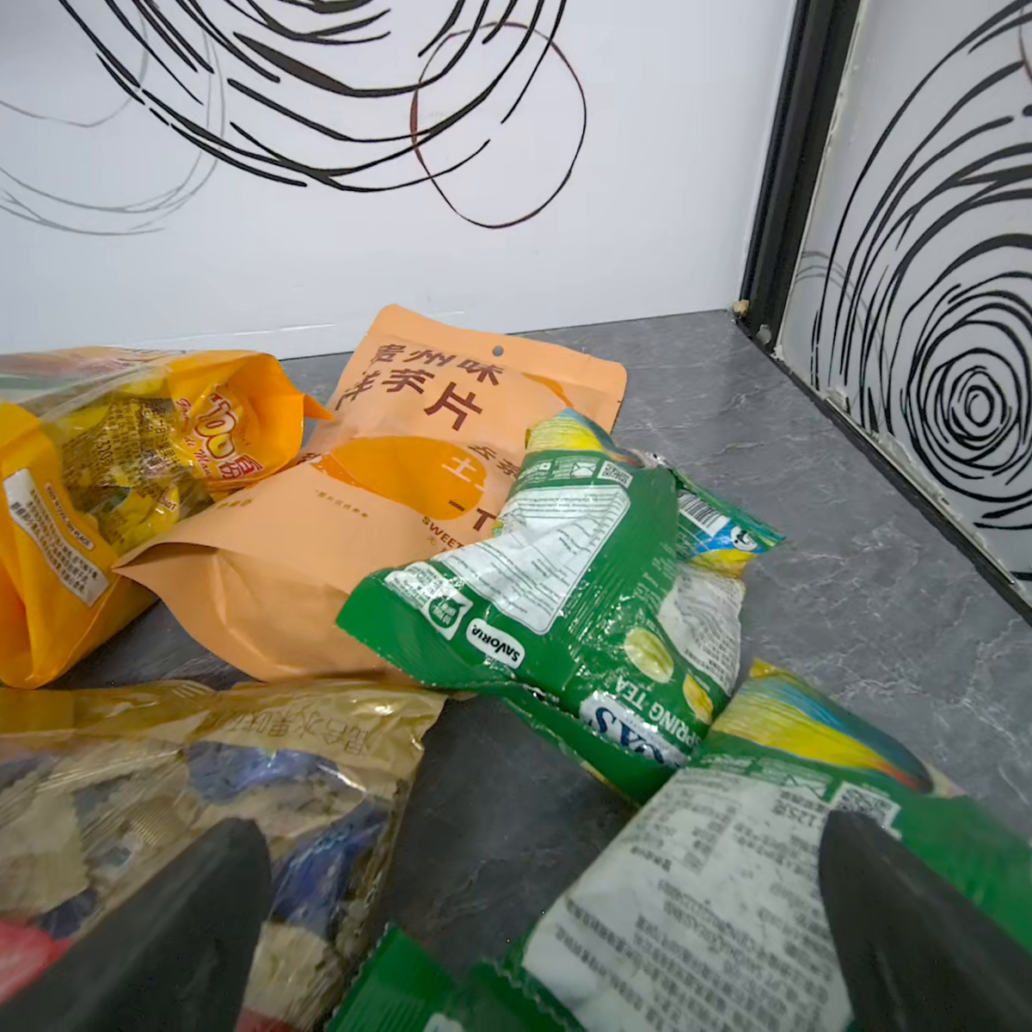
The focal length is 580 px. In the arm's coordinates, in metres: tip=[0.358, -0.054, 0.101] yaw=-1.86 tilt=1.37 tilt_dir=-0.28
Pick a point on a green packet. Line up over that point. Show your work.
Green packet: pixel (715, 892)
Going straight down, the gripper lands at: (546, 943)
Gap right in the picture: about 0.036 m
Gap up in the picture: about 0.005 m
Picture right, in the arm's axes = (cos(yaw), sin(yaw)) = (cos(-1.86), sin(-1.86)) = (-0.285, -0.958)
Picture up, in the arm's axes = (-sin(yaw), cos(yaw)) = (0.958, -0.285)
Move = gap right * picture right + gap up * picture up = 0.036 * (-0.285, -0.958) + 0.005 * (0.958, -0.285) = (-0.005, -0.036) m
Goal = tip + move = (0.358, -0.054) + (-0.005, -0.036) = (0.353, -0.090) m
Length of the move = sqrt((-0.005)^2 + (-0.036)^2) = 0.036 m
Already lined up (within 0.02 m)? 0.036 >= 0.02, so no
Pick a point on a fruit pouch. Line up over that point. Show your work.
Fruit pouch: pixel (1, 849)
Going straight down, the gripper lands at: (546, 943)
Gap right in the picture: about -0.127 m
Gap up in the picture: about 0.020 m
Picture right, in the arm's axes = (cos(yaw), sin(yaw)) = (cos(-1.86), sin(-1.86)) = (-0.285, -0.958)
Picture up, in the arm's axes = (-sin(yaw), cos(yaw)) = (0.958, -0.285)
Move = gap right * picture right + gap up * picture up = -0.127 * (-0.285, -0.958) + 0.020 * (0.958, -0.285) = (0.055, 0.116) m
Goal = tip + move = (0.358, -0.054) + (0.055, 0.116) = (0.413, 0.062) m
Length of the move = sqrt(0.055^2 + 0.116^2) = 0.128 m
Already lined up (within 0.02 m)? 0.128 >= 0.02, so no
